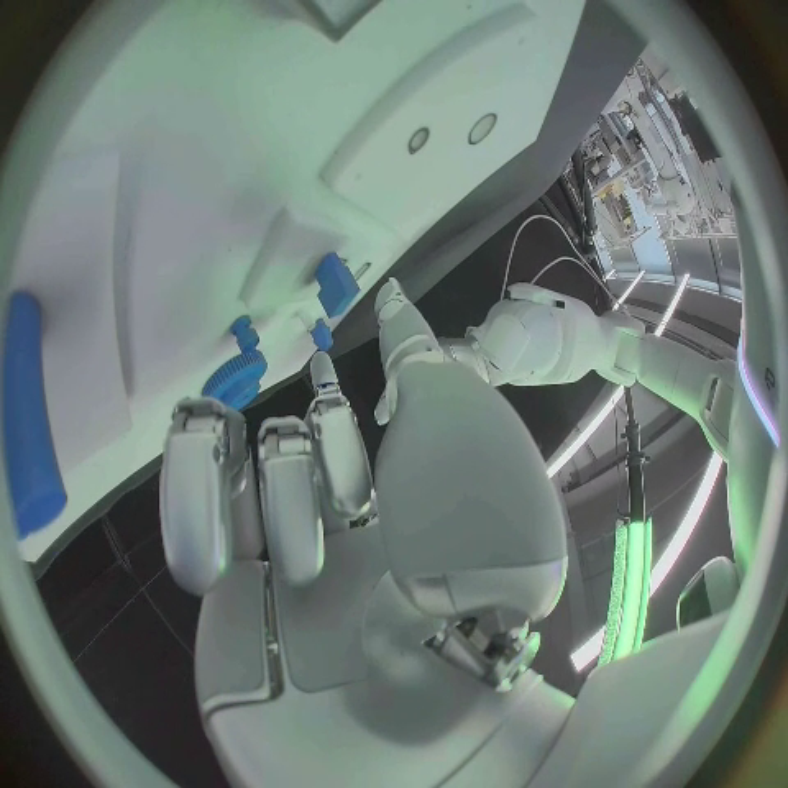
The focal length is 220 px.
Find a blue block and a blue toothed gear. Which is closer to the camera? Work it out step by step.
Blue block: pixel (337, 286), depth ≈ 12.4 cm
Blue toothed gear: pixel (237, 381), depth ≈ 15.3 cm
Depths: 12.4 < 15.3
Answer: blue block
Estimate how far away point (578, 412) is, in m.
1.05
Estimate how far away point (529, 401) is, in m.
0.99
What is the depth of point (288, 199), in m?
0.07
